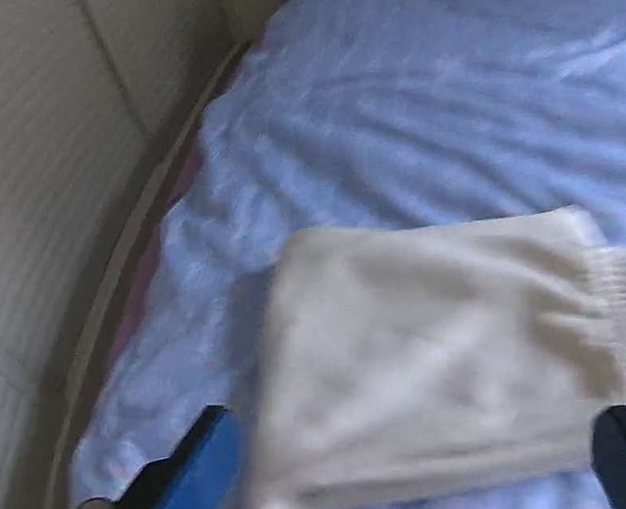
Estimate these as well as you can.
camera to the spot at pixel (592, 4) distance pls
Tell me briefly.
Its depth is about 733 millimeters.

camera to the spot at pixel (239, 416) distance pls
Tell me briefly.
Its depth is about 410 millimeters.

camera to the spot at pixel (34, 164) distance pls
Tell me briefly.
Its depth is about 1078 millimeters.

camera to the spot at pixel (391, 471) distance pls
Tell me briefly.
Its depth is about 309 millimeters.

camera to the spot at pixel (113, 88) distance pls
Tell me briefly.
Its depth is about 1375 millimeters.

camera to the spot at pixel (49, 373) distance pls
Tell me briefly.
Its depth is about 1071 millimeters.

